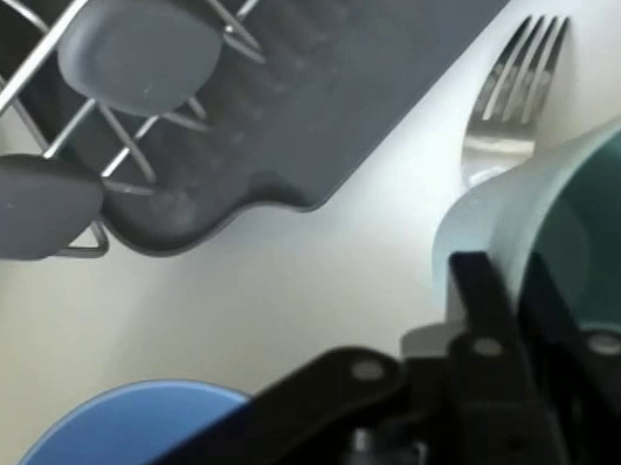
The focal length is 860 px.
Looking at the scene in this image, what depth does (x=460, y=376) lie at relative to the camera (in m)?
0.118

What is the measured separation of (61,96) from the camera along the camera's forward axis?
1.213ft

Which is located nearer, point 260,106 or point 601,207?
point 601,207

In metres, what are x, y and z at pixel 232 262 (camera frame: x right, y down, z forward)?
(-0.032, 0.012, 0.358)

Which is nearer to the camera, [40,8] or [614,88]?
[614,88]

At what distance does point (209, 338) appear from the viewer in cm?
35.6

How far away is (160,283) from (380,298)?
4.18 inches

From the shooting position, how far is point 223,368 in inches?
13.79

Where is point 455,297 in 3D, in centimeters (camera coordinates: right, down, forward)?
(2.7, 1.2, 15.8)

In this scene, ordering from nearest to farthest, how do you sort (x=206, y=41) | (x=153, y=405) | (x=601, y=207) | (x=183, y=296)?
1. (x=601, y=207)
2. (x=206, y=41)
3. (x=153, y=405)
4. (x=183, y=296)

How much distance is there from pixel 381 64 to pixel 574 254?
116mm

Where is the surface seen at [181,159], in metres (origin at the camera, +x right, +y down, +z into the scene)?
(-0.052, -0.030, 0.348)

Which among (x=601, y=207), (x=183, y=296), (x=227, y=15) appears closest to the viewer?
(x=601, y=207)

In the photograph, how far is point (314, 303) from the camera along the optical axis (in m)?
0.334

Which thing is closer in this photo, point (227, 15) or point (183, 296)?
point (227, 15)

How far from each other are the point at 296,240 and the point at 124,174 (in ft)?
0.239

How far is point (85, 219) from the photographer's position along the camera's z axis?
28.6cm

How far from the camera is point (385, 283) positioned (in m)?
0.320

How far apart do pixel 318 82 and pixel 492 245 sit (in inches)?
6.94

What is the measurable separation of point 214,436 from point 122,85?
0.540ft

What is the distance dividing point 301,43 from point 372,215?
7.2 cm

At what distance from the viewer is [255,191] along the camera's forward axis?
337 mm

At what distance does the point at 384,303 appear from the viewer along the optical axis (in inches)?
12.54
